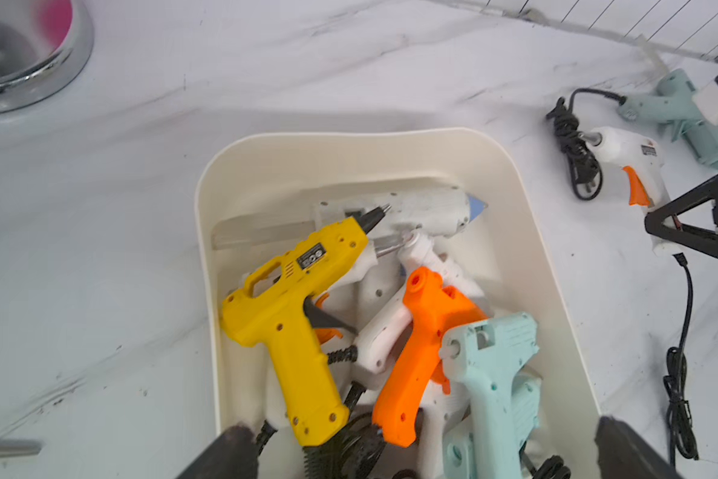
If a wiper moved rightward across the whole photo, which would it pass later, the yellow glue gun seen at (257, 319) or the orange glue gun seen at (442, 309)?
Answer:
the orange glue gun
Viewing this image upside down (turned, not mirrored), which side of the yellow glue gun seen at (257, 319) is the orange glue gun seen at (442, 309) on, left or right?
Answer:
left
